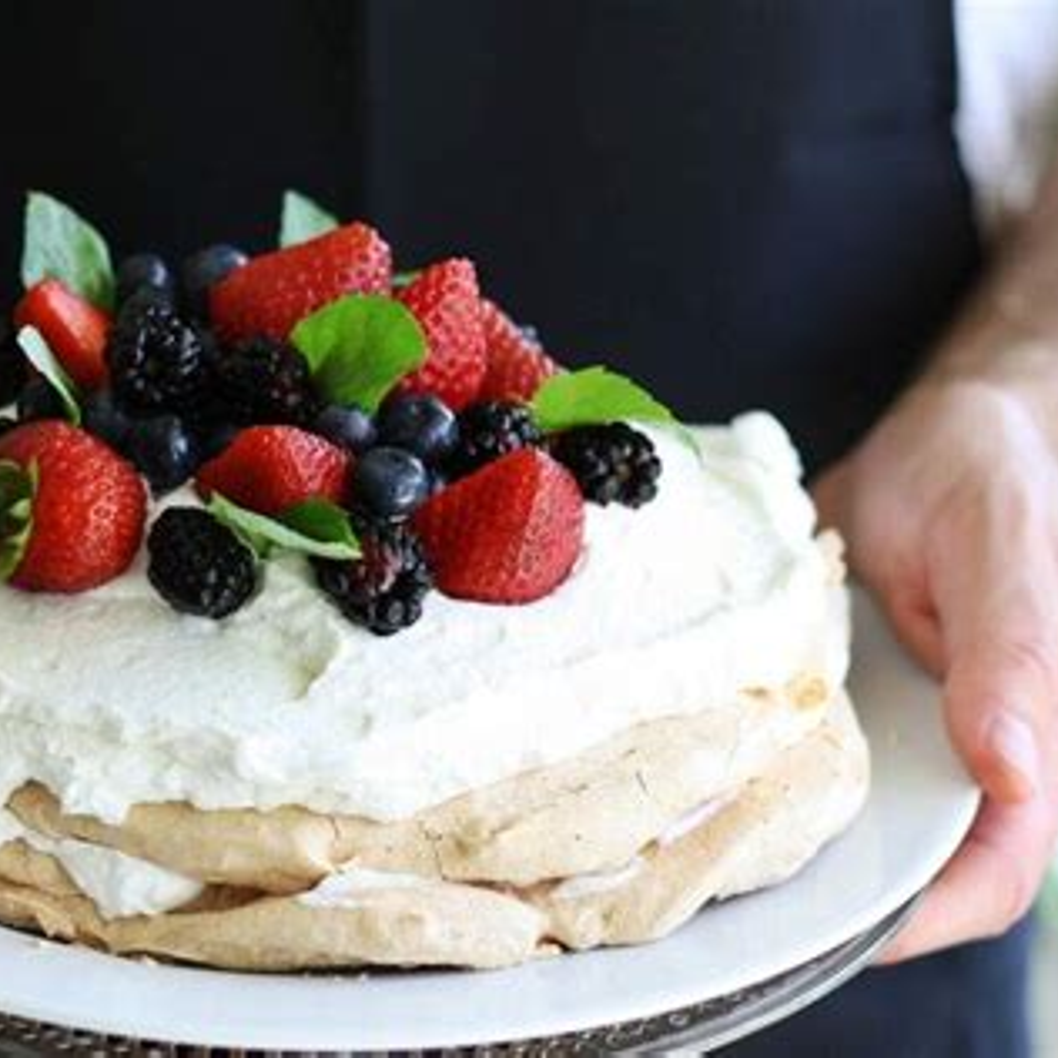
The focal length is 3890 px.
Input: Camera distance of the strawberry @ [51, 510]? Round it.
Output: I'd estimate 81 centimetres.
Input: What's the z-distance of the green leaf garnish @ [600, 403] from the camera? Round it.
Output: It's roughly 84 centimetres from the lens.
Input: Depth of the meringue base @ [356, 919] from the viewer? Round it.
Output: Maybe 78 centimetres.
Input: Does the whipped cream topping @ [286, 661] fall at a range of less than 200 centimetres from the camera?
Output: yes
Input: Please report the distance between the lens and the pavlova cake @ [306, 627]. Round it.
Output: About 80 centimetres from the camera.
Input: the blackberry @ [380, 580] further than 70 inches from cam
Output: no
